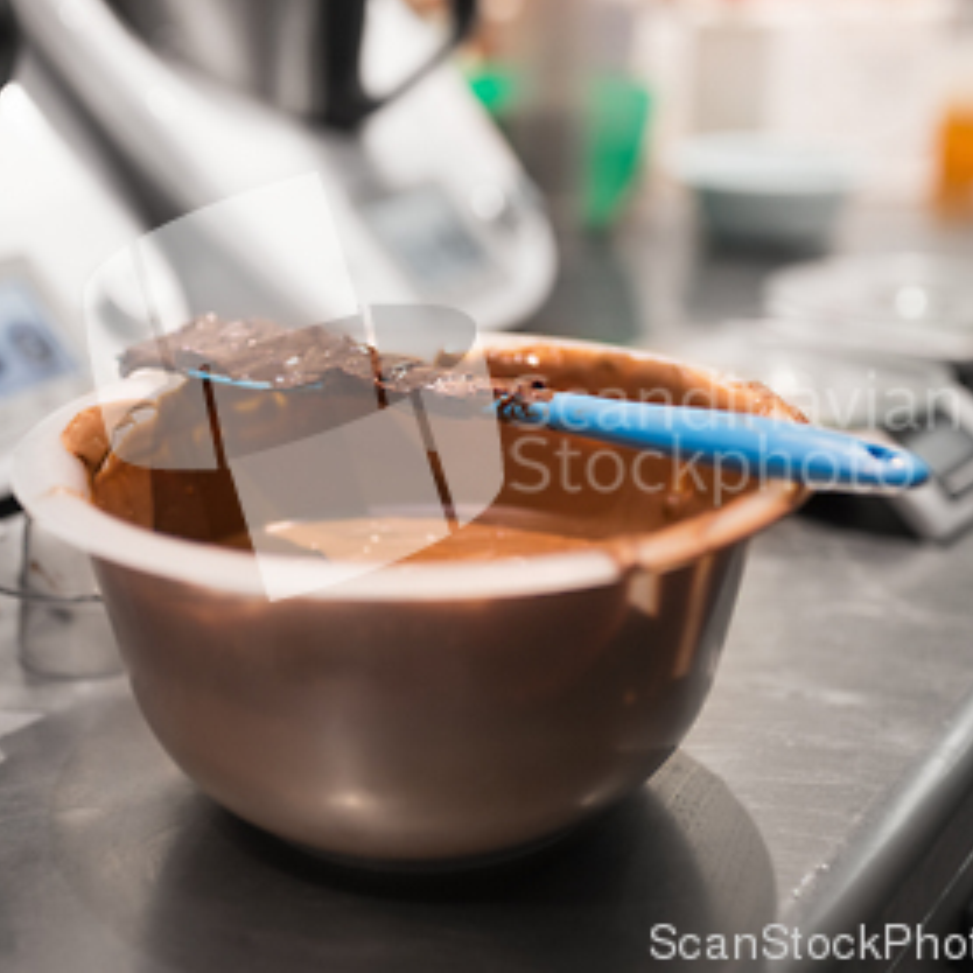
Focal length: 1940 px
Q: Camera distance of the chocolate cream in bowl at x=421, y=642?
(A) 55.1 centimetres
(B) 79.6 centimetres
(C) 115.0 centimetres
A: A
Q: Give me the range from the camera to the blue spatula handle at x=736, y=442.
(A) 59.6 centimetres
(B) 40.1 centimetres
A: A
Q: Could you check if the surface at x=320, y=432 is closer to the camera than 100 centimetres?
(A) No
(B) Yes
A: B
